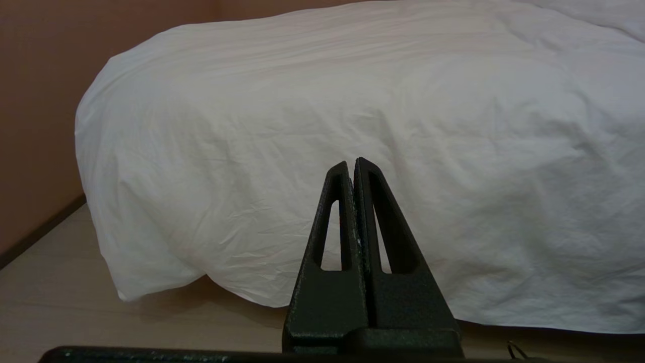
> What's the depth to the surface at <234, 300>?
0.925 meters or so.
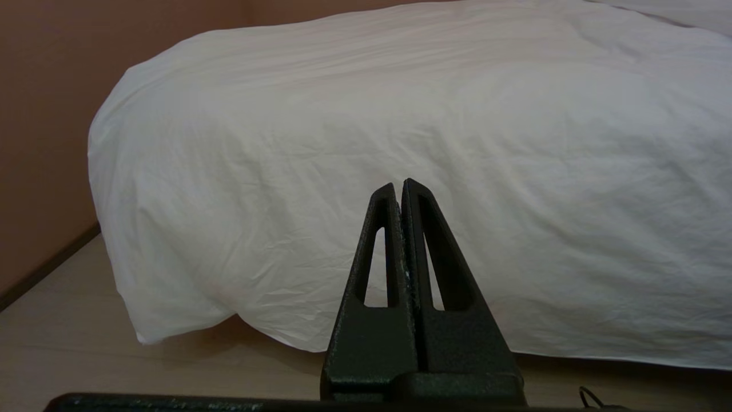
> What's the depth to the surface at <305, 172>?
0.603 meters or so.
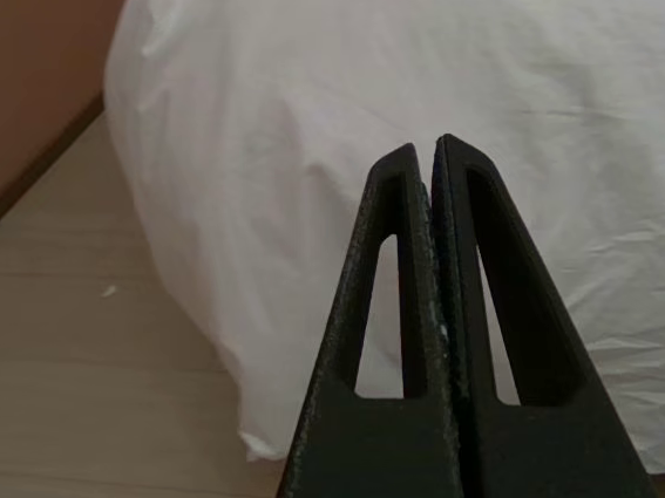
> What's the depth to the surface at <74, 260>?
1.354 meters or so.
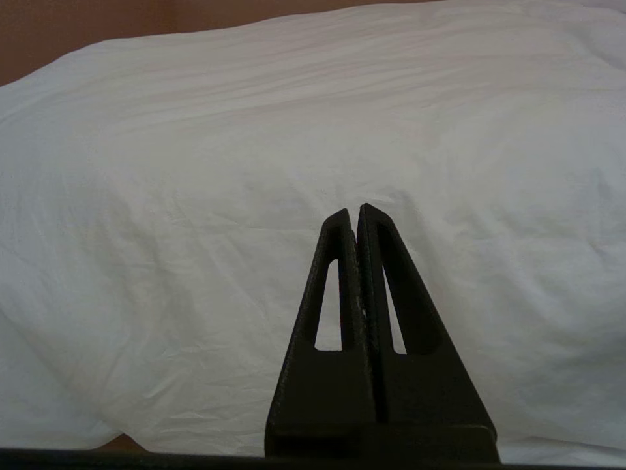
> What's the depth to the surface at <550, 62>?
0.716 meters or so.
